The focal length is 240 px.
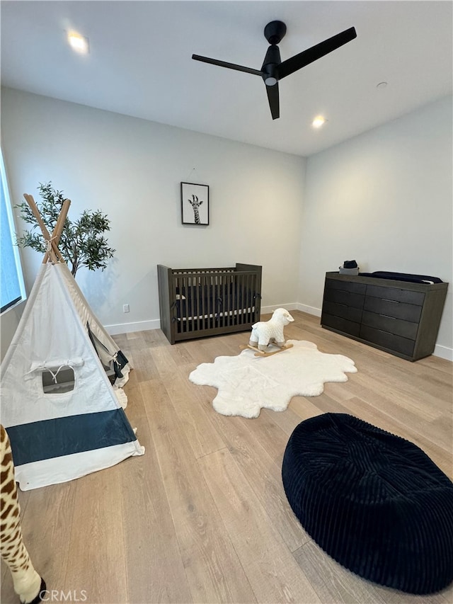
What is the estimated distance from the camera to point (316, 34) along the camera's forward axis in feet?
5.97

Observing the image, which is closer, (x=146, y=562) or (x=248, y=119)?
(x=146, y=562)

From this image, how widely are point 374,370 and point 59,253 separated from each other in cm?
304

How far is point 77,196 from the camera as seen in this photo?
2898 millimetres

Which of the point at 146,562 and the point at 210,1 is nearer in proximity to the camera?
the point at 146,562

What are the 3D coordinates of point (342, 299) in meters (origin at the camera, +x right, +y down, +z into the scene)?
(1.66, -0.03, 3.40)

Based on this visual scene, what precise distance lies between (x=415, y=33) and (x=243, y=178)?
7.62ft

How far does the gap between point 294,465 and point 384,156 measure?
3795mm

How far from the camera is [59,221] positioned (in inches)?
70.3

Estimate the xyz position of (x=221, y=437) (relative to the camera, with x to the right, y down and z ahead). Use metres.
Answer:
(-0.04, 0.90, 1.58)

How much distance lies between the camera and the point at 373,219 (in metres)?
3.37

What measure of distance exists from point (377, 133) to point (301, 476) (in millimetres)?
4054

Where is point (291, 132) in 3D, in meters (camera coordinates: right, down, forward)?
(0.91, -2.37, 3.34)

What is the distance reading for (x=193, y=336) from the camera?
3164mm

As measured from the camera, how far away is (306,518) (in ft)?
3.41

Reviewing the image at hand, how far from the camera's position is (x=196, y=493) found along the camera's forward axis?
48.6 inches

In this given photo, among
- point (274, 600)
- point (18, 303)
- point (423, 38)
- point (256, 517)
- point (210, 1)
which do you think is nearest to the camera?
point (274, 600)

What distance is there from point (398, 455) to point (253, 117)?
354 centimetres

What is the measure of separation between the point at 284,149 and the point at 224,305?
2827 millimetres

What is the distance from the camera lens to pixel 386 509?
879 mm

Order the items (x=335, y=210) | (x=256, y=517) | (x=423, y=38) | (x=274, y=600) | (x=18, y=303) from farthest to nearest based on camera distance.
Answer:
(x=335, y=210), (x=18, y=303), (x=423, y=38), (x=256, y=517), (x=274, y=600)

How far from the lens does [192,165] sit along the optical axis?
3408 mm

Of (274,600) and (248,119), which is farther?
(248,119)
